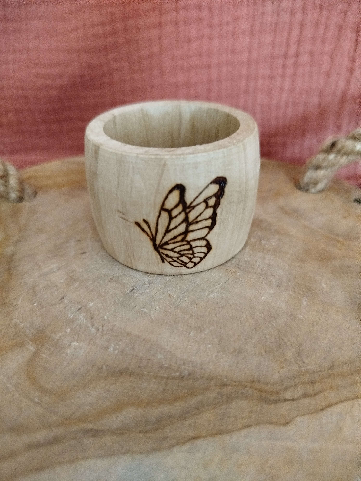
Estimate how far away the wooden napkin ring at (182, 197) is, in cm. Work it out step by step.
Opposite edges: (86, 173), (259, 173)
Actual size ≈ 5.4 cm
Size in the image = 259 - 86 = 173 px
Focal length ≈ 330 px
Distance from the camera = focal length · actual size / size in the image = 330 · 5.4 / 173 = 10.3 cm
